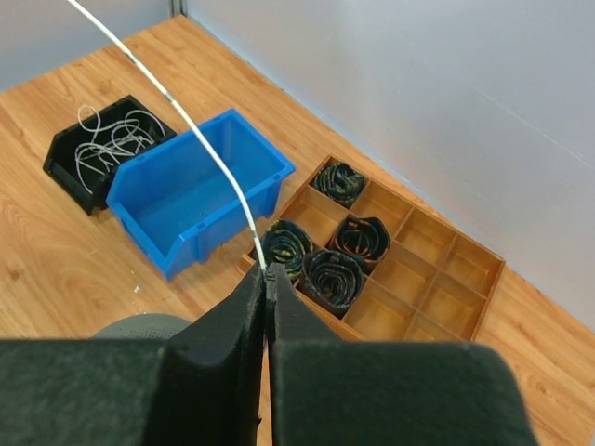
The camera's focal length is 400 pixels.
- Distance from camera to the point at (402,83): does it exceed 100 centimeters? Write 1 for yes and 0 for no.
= 0
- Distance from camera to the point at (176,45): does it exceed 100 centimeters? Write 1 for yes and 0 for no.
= 0
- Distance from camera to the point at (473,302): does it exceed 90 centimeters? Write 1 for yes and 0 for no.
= 0
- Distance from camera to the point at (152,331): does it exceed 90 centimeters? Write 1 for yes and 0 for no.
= 0
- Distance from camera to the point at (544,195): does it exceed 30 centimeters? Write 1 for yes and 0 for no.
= 1
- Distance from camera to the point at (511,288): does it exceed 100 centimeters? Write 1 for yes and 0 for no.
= 0
